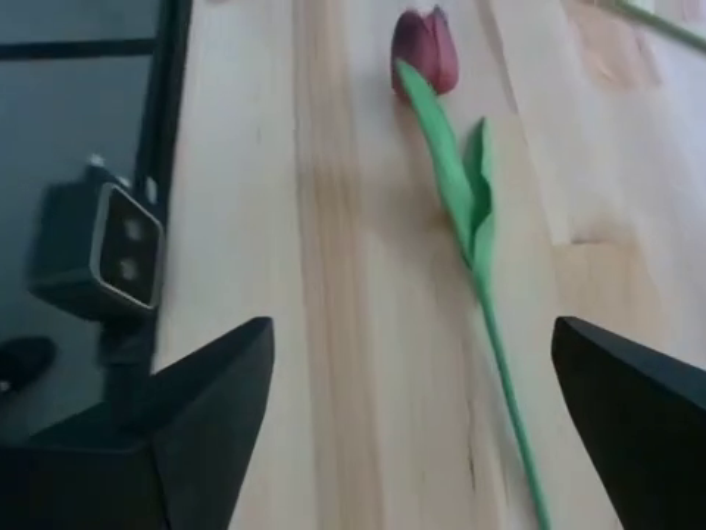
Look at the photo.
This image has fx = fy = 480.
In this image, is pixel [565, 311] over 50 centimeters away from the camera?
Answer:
no
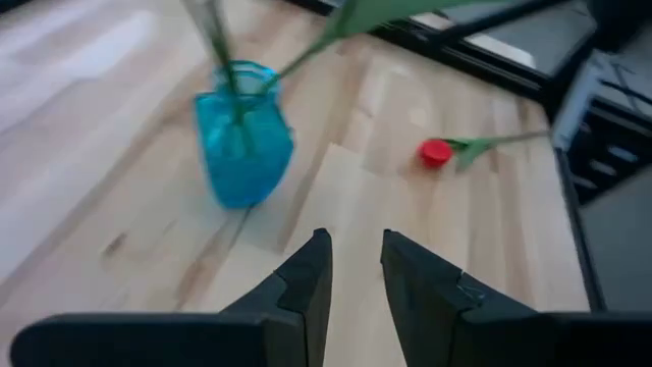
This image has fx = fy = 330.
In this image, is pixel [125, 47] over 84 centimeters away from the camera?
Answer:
no
